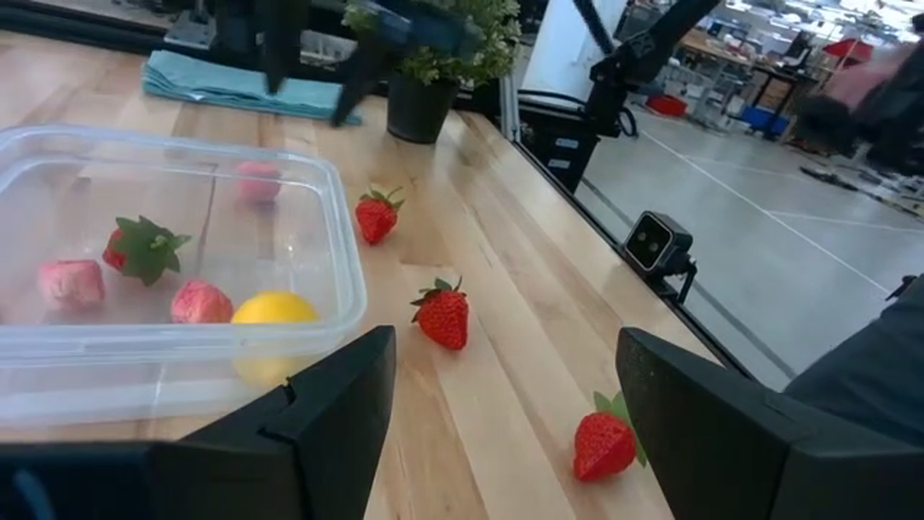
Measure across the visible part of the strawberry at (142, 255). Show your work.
Actual span ≈ 3.3 cm
Edge pixels: (133, 277), (156, 224)
Apparent span = √((156 - 133)² + (277 - 224)²) = 58 px
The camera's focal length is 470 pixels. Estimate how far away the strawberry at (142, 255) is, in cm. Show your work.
Distance from the camera = focal length × actual span / apparent span = 470 × 3.3 / 58 = 26.7 cm
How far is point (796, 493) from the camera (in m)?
0.06
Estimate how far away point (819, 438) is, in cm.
5.9
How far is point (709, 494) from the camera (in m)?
0.07
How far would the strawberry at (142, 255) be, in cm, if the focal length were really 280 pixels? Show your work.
Distance from the camera = focal length × actual span / apparent span = 280 × 3.3 / 58 = 15.9 cm
